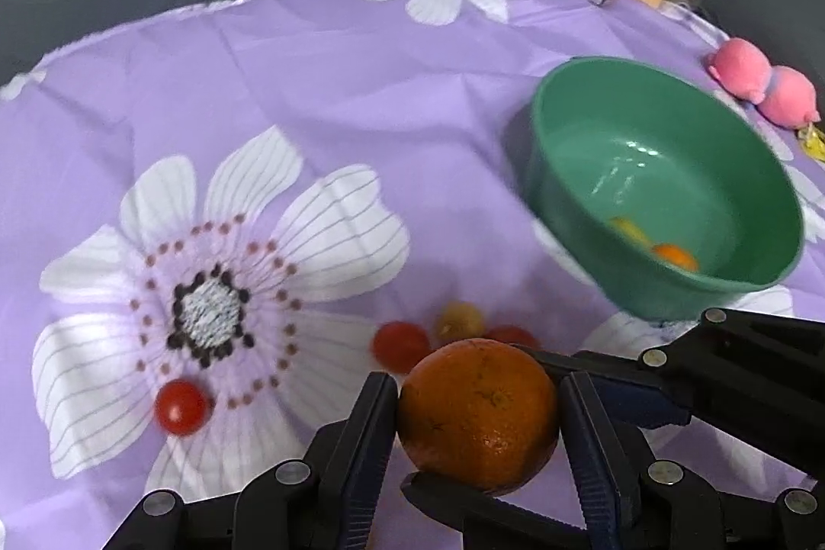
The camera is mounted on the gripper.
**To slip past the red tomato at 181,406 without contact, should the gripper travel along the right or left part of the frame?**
right

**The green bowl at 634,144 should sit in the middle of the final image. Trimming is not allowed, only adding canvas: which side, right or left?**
right

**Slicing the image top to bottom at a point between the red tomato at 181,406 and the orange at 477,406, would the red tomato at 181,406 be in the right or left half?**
left

